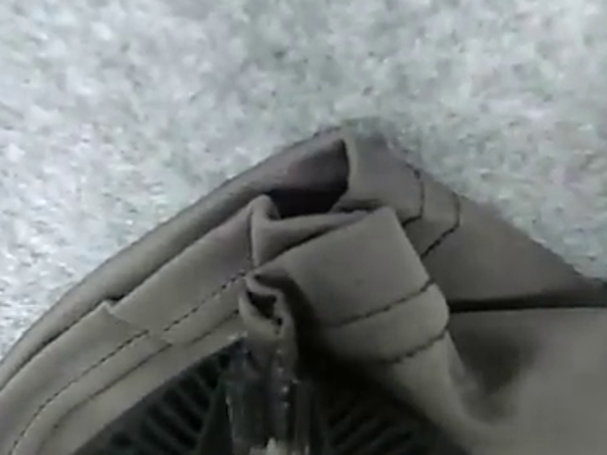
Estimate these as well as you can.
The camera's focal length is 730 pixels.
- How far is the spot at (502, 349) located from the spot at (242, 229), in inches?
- 1.8 inches
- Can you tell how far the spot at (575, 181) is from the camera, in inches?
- 4.4 inches
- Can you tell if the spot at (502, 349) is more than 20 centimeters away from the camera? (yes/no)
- no
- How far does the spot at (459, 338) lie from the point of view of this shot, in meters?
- 0.122 meters
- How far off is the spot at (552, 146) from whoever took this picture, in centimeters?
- 10.8 centimeters
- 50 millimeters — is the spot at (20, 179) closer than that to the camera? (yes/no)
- no
